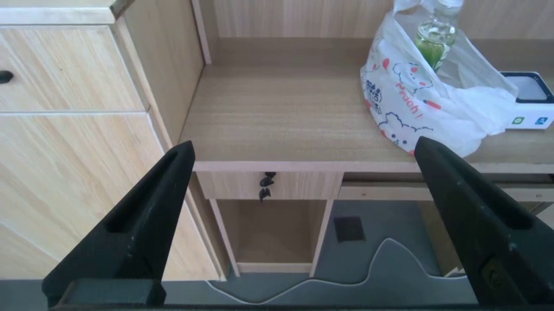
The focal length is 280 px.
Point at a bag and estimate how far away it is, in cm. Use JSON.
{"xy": [415, 95], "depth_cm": 44.1}
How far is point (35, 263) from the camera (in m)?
0.84
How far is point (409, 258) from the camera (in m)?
0.99
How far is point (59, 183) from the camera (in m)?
0.53
